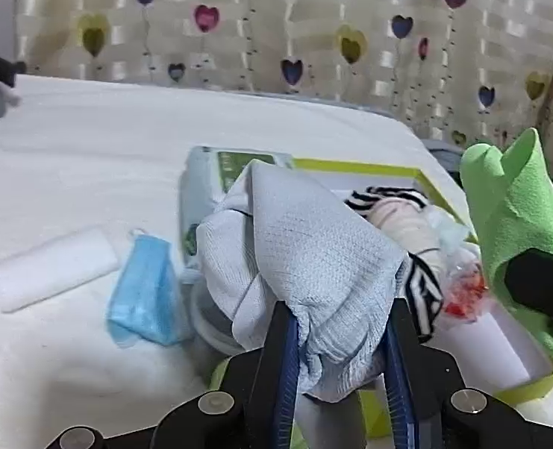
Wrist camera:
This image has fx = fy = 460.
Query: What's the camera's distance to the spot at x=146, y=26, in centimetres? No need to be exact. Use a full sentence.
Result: The z-distance from the camera to the spot at x=146, y=26 is 68 centimetres.
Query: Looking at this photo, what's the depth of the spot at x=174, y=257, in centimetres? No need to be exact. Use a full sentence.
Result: The spot at x=174, y=257 has a depth from the camera of 35 centimetres.
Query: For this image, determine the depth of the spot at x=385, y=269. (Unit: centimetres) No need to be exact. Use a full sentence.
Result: The z-distance from the camera to the spot at x=385, y=269 is 11 centimetres.
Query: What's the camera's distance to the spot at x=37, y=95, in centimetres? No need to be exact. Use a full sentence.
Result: From the lens, the spot at x=37, y=95 is about 53 centimetres away.
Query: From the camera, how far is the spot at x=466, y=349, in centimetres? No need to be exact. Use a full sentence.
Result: The spot at x=466, y=349 is at a depth of 31 centimetres.
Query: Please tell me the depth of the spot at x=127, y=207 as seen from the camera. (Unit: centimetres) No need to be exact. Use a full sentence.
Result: The z-distance from the camera to the spot at x=127, y=207 is 39 centimetres.
